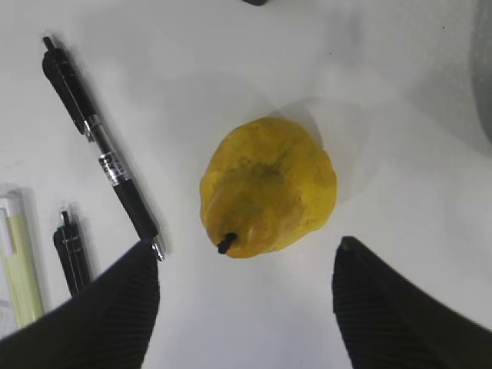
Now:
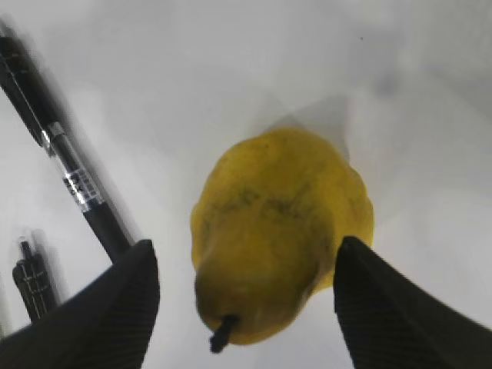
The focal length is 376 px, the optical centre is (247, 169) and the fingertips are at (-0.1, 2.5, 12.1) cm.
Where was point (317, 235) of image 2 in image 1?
[292, 186]
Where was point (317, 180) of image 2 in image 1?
[293, 149]
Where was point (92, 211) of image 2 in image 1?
[120, 186]
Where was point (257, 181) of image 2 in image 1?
[249, 151]
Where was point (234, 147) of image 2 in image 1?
[232, 131]
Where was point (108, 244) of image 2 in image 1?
[133, 213]
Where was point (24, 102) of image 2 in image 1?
[71, 99]
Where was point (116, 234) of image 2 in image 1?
[139, 206]
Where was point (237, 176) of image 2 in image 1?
[235, 149]
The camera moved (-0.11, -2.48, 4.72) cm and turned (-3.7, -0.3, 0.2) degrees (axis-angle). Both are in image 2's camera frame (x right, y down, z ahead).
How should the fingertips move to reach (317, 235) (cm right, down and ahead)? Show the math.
Same point in image 1: (292, 186)
Lens distortion: small
Corrected for the turn = (292, 186) rotated by (3.7, 0.3, -0.2) degrees = (294, 162)
Disparity in y = 162 - 235 = -73 px
Pixels from centre = 162 - 169 = -7 px
Depth = (focal length * move down - pixels from centre * move ahead) / disparity = (376 * (-2.48) - (-7) * 4.72) / (-73) = (-932.48 - (-33.04)) / (-73) = -899.44 / (-73) = 12.3 cm
Right of the camera = (x - centre x) * depth / focal length = (317 - 247) * 12.3 / 376 = 2.3 cm
Down from the camera = (y - centre y) * depth / focal length = (235 - 169) * 12.3 / 376 = 2.2 cm
From the fingertips = (right, down, depth) - fingertips = (2.3, 2.2, 12.3) - (-0.1, 2.5, 12.1) = (2.4, -0.3, 0.2) cm
Between the fingers? maybe
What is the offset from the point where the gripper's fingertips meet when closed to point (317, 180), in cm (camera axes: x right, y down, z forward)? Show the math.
Same point in image 1: (293, 149)
Lens distortion: small
Corrected for the turn = (293, 149) rotated by (3.7, 0.3, -0.2) degrees = (295, 124)
Disparity in y = 124 - 180 = -56 px
Pixels from centre = 124 - 169 = -45 px
Depth = (focal length * move down - pixels from centre * move ahead) / disparity = (376 * (-2.48) - (-45) * 4.72) / (-56) = (-932.48 - (-212.4)) / (-56) = -720.08 / (-56) = 12.9 cm
Right of the camera = (x - centre x) * depth / focal length = (317 - 247) * 12.9 / 376 = 2.4 cm
Down from the camera = (y - centre y) * depth / focal length = (180 - 169) * 12.9 / 376 = 0.4 cm
From the fingertips = (right, down, depth) - fingertips = (2.4, 0.4, 12.9) - (-0.1, 2.5, 12.1) = (2.5, -2.1, 0.8) cm
Between the fingers? no
